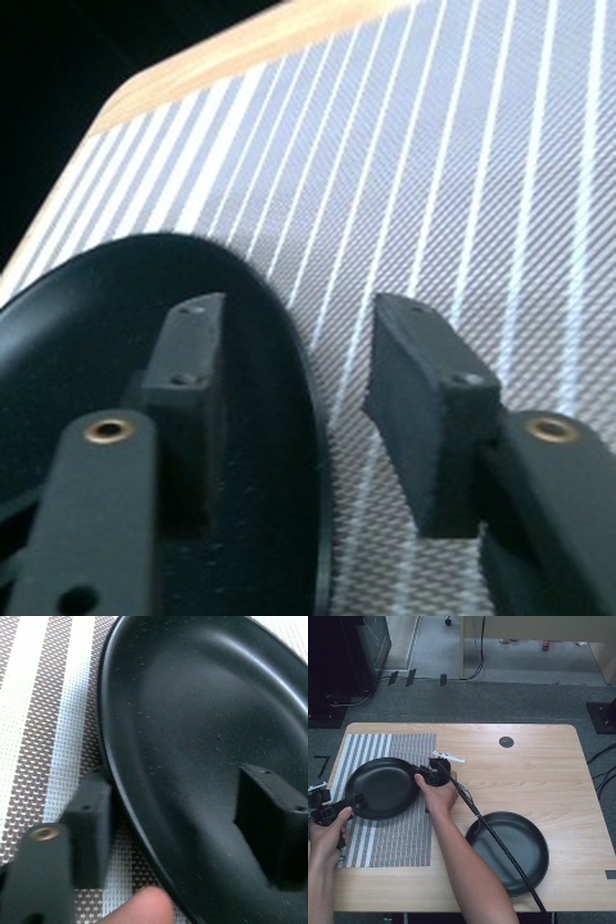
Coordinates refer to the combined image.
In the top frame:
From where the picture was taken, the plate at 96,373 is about 191 mm away.
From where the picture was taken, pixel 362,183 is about 179 mm away.
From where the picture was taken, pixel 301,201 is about 192 mm away.
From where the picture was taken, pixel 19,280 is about 291 mm away.
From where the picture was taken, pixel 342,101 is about 210 mm away.
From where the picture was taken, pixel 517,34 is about 177 mm away.
